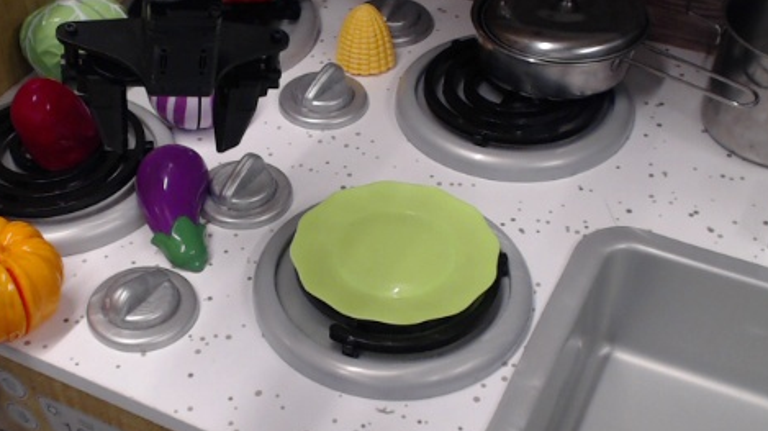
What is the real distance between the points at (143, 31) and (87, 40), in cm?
2.5
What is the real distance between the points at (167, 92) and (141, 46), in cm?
2.8
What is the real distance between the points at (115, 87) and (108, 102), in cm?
1.0
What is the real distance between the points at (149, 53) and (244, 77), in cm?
6.1
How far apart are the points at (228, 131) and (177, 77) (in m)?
0.065
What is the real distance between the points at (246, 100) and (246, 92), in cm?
0.5
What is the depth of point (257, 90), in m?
0.459
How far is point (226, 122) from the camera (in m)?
0.474
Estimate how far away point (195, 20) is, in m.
0.394
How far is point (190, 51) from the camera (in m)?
0.407
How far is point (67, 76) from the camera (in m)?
0.448
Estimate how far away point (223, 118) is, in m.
0.487
